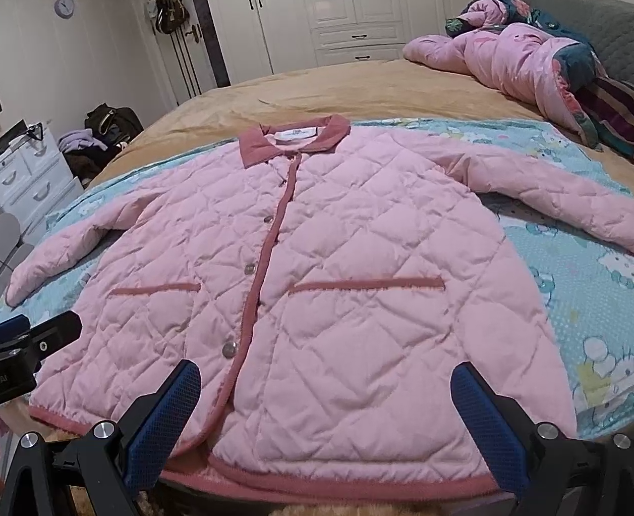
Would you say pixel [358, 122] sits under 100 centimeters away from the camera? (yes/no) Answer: Yes
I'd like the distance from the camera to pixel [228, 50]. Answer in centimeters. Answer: Its depth is about 220.5 centimeters.
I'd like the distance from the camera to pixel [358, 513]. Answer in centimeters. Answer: 13.7 centimeters or so.
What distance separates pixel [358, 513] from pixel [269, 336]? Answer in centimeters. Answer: approx 15.9 centimeters
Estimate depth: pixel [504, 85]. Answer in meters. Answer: Close to 0.784 meters.
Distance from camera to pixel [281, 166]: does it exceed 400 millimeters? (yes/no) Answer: Yes
